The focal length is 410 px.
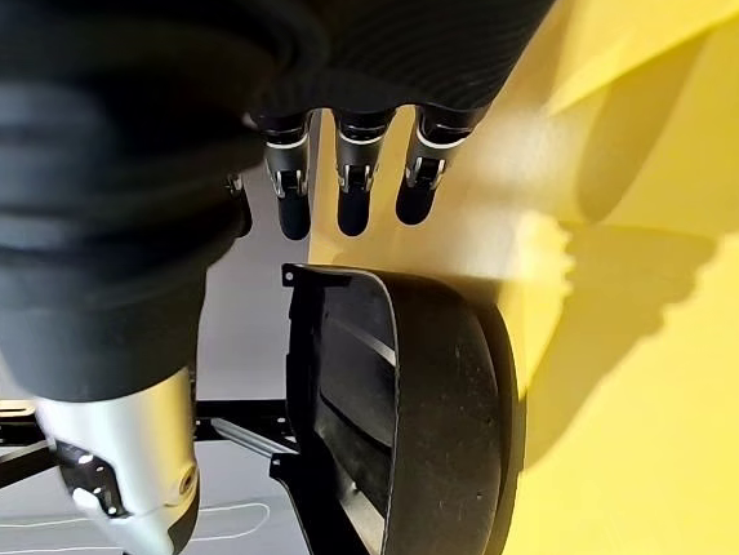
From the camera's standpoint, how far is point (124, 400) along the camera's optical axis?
63 millimetres

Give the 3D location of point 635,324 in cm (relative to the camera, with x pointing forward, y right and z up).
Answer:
(12.3, 7.5, -1.4)

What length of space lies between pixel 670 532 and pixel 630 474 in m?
0.016

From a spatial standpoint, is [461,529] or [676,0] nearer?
[676,0]

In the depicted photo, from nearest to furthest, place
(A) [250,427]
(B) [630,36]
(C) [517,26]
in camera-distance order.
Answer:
1. (C) [517,26]
2. (B) [630,36]
3. (A) [250,427]

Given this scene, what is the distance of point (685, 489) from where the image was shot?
0.349 ft

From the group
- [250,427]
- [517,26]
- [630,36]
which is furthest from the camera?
[250,427]

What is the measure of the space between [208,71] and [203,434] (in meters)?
0.590

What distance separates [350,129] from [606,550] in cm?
15.3

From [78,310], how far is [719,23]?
0.483 ft

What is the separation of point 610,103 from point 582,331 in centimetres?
7.0

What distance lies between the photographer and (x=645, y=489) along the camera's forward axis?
11.6 cm

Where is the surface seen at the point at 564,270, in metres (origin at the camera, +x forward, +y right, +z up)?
(0.148, 0.067, 0.002)

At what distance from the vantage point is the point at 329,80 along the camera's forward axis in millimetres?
77

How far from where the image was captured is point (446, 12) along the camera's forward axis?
0.219 feet

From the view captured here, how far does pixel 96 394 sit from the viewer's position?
0.060 metres

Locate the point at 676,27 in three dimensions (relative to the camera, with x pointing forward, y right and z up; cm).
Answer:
(11.5, 7.9, 6.4)

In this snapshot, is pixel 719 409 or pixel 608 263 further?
pixel 608 263

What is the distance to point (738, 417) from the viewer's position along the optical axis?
97 mm

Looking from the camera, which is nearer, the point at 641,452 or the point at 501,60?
the point at 501,60

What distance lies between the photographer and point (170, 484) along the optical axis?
0.078m

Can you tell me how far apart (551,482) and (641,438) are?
1.70 inches

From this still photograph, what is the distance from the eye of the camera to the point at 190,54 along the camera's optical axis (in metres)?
0.046
